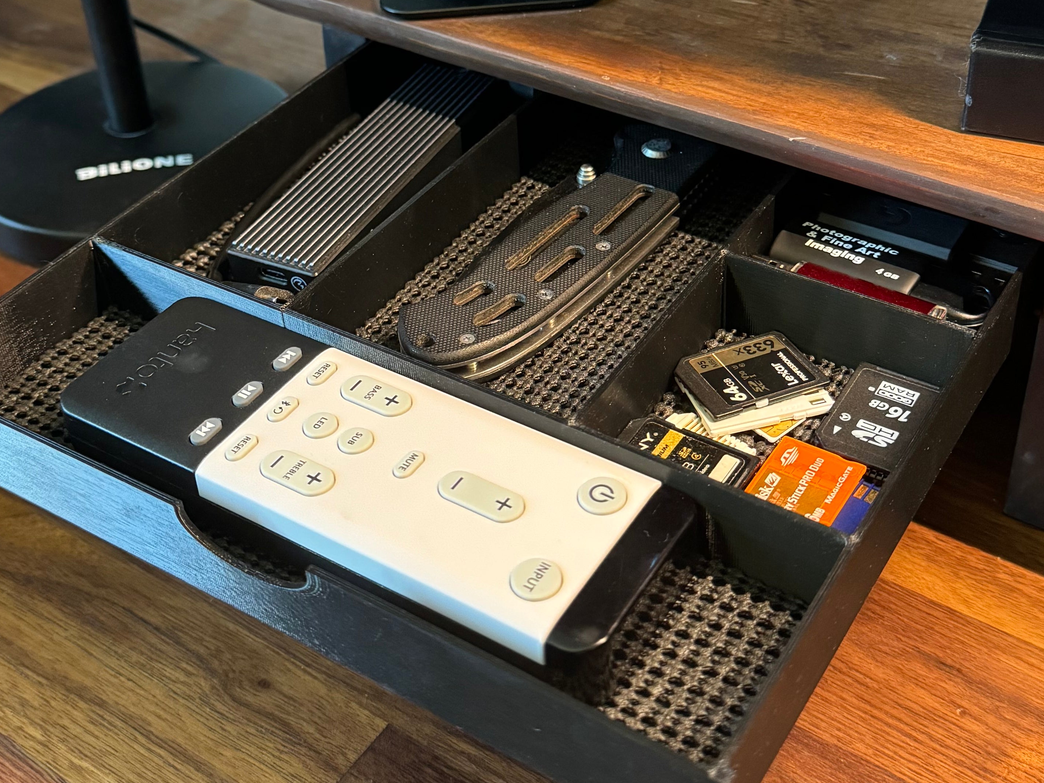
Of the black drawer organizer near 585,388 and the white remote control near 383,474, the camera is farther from the black drawer organizer.
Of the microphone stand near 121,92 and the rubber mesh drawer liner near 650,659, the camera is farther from the microphone stand.
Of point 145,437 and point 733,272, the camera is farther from point 733,272.
